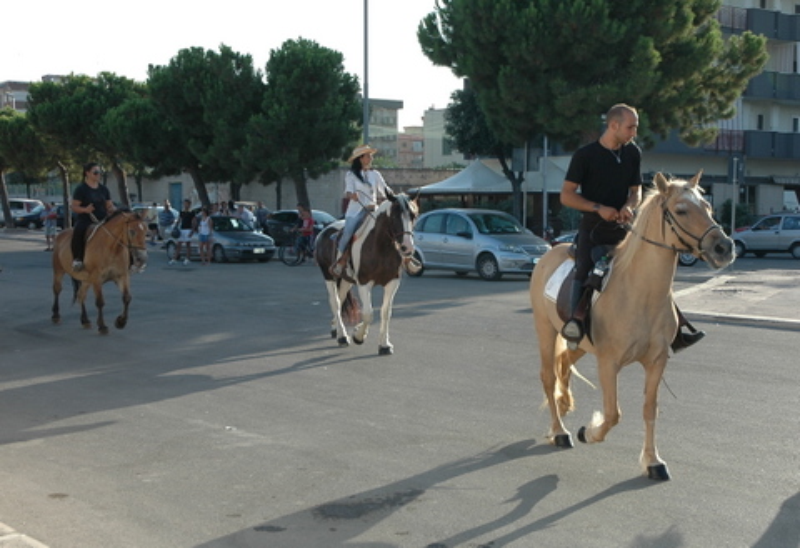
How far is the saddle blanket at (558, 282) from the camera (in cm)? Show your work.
Opposite edges: (570, 257), (549, 300)
Physical size ≈ 37.7 cm
Size in the image = √((570 - 549)² + (300 - 257)²) = 48 px
Focal length ≈ 960 px
Distance = focal length · physical size / size in the image = 960 · 37.7 / 48 = 754.0 cm
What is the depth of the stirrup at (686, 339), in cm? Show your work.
Opposite edges: (670, 347), (704, 332)
Physical size ≈ 27.4 cm
Size in the image = √((704 - 670)² + (347 - 332)²) = 37 px
Distance = focal length · physical size / size in the image = 960 · 27.4 / 37 = 710.9 cm
